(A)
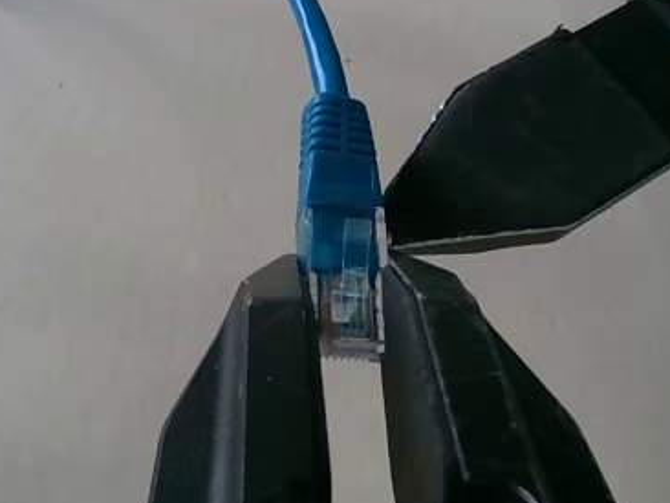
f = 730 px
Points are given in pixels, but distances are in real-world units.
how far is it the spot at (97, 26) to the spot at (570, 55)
Best guess: 15.6 cm.
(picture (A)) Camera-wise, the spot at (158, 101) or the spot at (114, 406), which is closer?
The spot at (114, 406) is the nearer one.
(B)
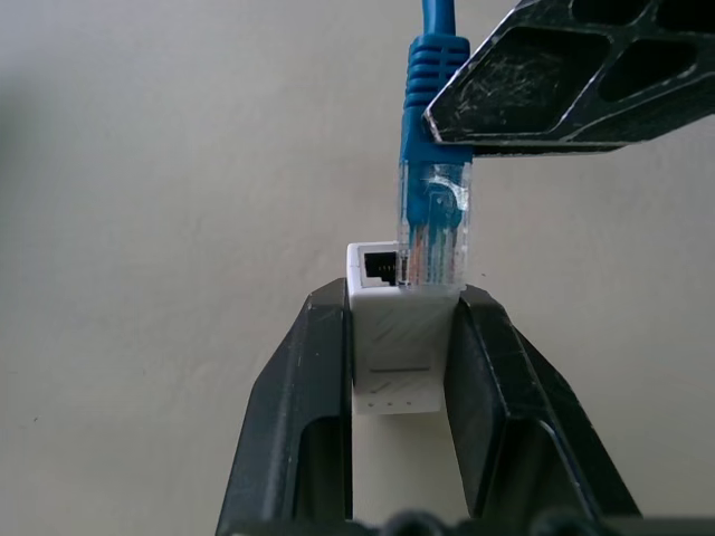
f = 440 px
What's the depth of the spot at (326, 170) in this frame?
The depth is 13.7 cm.
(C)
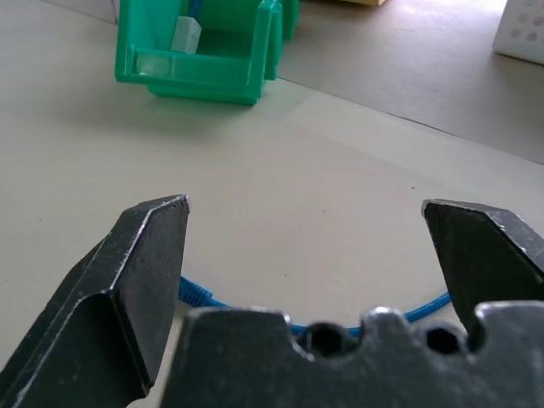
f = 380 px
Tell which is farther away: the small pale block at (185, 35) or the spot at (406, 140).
The small pale block at (185, 35) is more distant.
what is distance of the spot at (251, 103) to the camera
Around 31.8 cm.
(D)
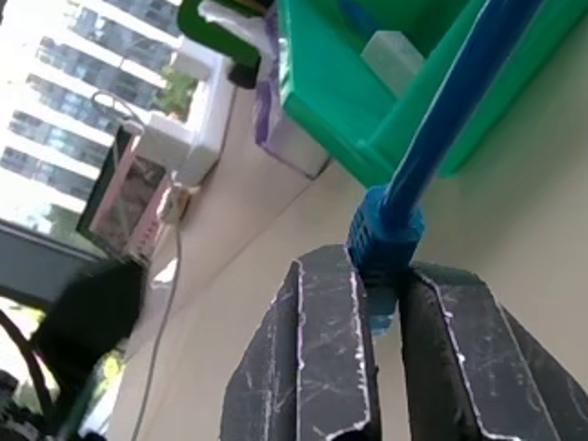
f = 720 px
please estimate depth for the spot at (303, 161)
The camera is 47.4 cm from the spot at (303, 161).
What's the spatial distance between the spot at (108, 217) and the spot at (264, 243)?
Around 43.3 cm.
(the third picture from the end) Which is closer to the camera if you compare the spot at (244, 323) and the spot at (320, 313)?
The spot at (320, 313) is closer.
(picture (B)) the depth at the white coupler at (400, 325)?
It's about 8.0 cm away.
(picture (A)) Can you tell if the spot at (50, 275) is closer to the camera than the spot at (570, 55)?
no
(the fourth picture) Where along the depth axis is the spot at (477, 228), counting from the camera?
Maybe 29.3 cm.
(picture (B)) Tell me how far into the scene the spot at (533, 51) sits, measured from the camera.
Maybe 6.1 cm.
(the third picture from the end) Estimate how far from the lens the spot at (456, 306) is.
Approximately 7.9 cm.
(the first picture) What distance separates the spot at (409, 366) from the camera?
Around 7.8 cm.
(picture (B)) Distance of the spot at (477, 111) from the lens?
Around 6.4 cm.
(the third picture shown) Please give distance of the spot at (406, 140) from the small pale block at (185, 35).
My estimate is 22.6 cm.
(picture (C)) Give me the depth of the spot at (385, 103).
Close to 33.1 cm.
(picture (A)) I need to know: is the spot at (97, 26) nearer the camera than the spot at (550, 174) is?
no
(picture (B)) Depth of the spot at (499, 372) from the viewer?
Around 6.4 cm.
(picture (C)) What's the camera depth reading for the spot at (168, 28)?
I'd estimate 35.1 cm.
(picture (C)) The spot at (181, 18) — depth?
About 36.3 cm from the camera.
